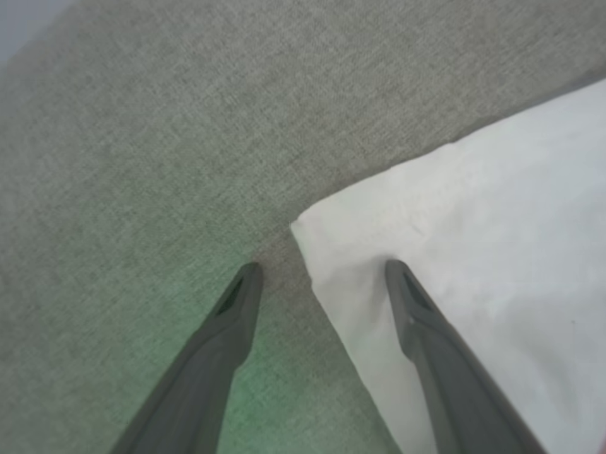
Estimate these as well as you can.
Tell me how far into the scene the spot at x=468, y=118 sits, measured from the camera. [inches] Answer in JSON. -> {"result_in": 4.0}
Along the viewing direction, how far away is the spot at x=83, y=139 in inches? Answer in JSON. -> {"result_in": 4.4}
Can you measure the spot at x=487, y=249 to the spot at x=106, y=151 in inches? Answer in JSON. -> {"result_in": 5.2}
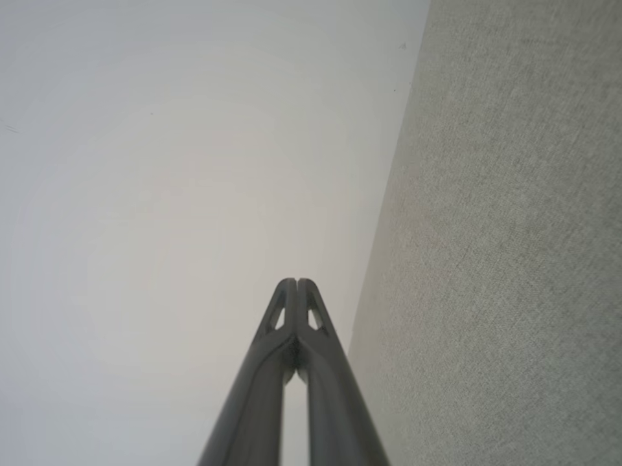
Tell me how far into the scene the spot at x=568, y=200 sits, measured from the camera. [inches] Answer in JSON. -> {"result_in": 5.6}
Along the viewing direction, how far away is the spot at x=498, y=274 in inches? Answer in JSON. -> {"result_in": 7.2}
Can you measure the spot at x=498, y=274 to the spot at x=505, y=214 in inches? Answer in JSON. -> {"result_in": 1.3}
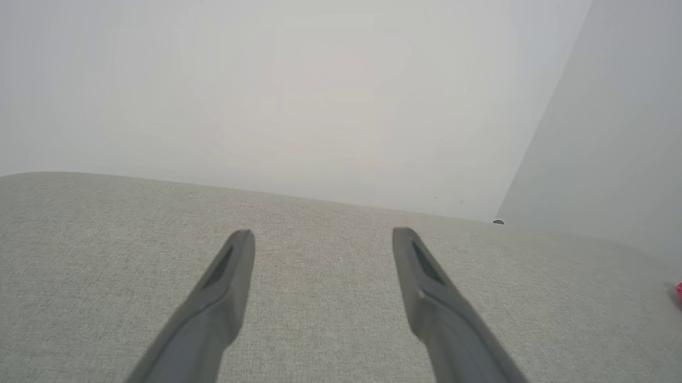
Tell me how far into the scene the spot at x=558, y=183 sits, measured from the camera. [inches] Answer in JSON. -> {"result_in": 32.4}
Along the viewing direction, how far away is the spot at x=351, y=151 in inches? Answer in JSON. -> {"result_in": 28.2}
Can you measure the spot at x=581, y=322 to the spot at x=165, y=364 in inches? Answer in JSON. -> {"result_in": 16.5}
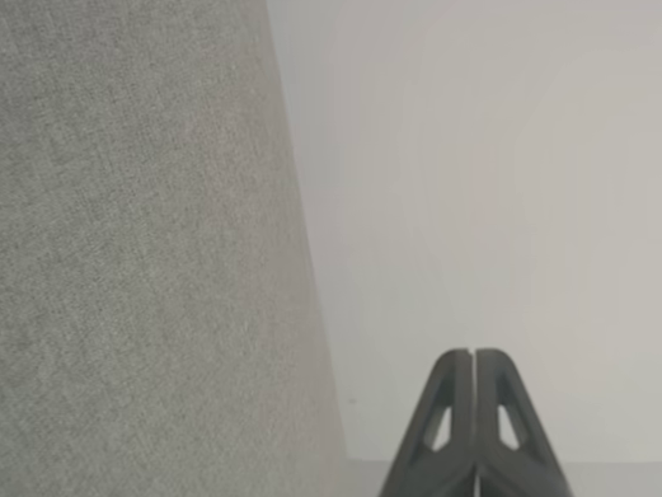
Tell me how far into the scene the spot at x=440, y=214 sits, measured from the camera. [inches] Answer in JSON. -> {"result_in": 24.4}
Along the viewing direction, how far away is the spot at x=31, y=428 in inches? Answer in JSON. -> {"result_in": 8.0}
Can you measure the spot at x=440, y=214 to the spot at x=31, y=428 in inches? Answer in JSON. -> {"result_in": 18.4}
